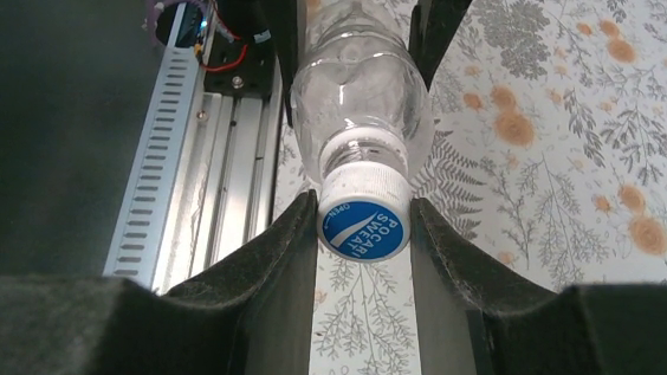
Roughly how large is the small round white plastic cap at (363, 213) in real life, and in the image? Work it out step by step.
Physical span: about 3.0 cm
Opposite edges: (362, 260), (365, 162)
Span in pixels = sqrt((365 - 362)^2 + (260 - 162)^2) = 98 px
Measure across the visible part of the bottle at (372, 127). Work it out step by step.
Physical span: about 5.5 cm
Opposite edges: (299, 144), (430, 114)
Span in pixels = sqrt((430 - 299)^2 + (144 - 114)^2) = 134 px
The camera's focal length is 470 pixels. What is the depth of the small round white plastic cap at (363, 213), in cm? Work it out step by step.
Distance = focal length * physical span / span in pixels = 470 * 3.0 / 98 = 14.4 cm
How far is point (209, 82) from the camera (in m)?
0.486
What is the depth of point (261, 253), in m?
0.096
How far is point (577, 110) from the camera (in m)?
0.547
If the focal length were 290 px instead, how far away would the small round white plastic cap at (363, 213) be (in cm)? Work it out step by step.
Distance = focal length * physical span / span in pixels = 290 * 3.0 / 98 = 8.9 cm
